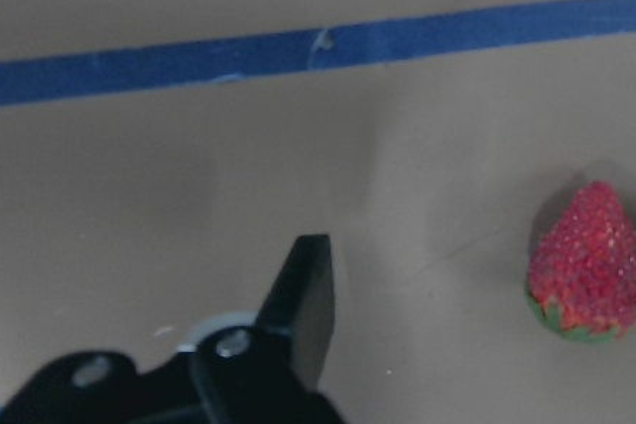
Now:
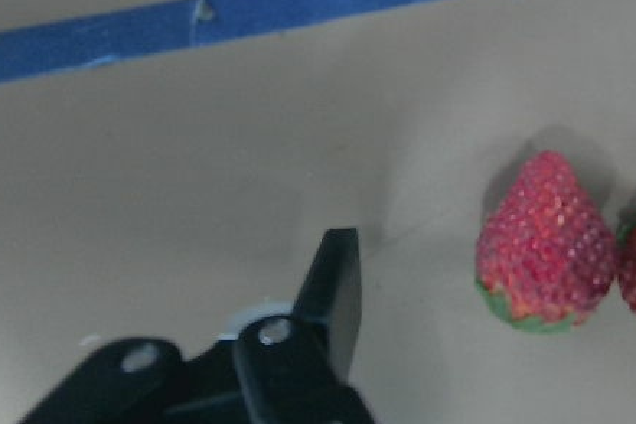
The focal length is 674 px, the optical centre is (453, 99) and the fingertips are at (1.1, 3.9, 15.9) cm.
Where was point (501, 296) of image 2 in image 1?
[553, 308]
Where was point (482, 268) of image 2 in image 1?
[536, 283]
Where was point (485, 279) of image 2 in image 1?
[537, 292]
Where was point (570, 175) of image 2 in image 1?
[618, 204]
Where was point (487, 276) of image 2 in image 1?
[540, 290]
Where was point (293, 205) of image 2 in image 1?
[367, 218]
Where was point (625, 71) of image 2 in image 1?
out of view
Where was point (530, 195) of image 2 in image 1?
[583, 219]
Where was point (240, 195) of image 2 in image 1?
[322, 206]
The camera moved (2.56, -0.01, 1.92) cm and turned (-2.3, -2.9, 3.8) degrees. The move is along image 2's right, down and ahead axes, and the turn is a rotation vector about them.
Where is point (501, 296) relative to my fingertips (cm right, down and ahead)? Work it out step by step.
Same point in image 1: (553, 308)
Lens distortion: small
Corrected for the turn = (553, 308) rotated by (2.3, 2.9, -3.8) degrees = (600, 272)
Disparity in x = 600 - 501 = 99 px
Pixels from centre = 600 - 453 = 147 px
Depth = (focal length × move right - pixels from centre × move ahead) / disparity = (674 × 2.56 - 147 × 1.92) / 99 = (1725.44 - 282.24) / 99 = 1443.2 / 99 = 14.6 cm
Right of the camera = (x - centre x) × depth / focal length = (501 - 453) × 14.6 / 674 = 1.0 cm
Down from the camera = (y - centre y) × depth / focal length = (296 - 99) × 14.6 / 674 = 4.3 cm
From the fingertips = (right, down, depth) - fingertips = (1.0, 4.3, 14.6) - (1.1, 3.9, 15.9) = (-0.1, 0.4, -1.3) cm
If I closed now, would that point be between the fingertips? yes
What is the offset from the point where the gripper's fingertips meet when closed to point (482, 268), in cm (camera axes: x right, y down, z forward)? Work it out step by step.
Same point in image 1: (536, 283)
Lens distortion: small
Corrected for the turn = (536, 283) rotated by (2.3, 2.9, -3.8) degrees = (581, 249)
Disparity in x = 581 - 482 = 99 px
Pixels from centre = 581 - 453 = 128 px
Depth = (focal length × move right - pixels from centre × move ahead) / disparity = (674 × 2.56 - 128 × 1.92) / 99 = (1725.44 - 245.76) / 99 = 1479.68 / 99 = 14.9 cm
Right of the camera = (x - centre x) × depth / focal length = (482 - 453) × 14.9 / 674 = 0.6 cm
Down from the camera = (y - centre y) × depth / focal length = (268 - 99) × 14.9 / 674 = 3.7 cm
From the fingertips = (right, down, depth) - fingertips = (0.6, 3.7, 14.9) - (1.1, 3.9, 15.9) = (-0.5, -0.2, -1.0) cm
If I closed now, would that point be between the fingertips? yes
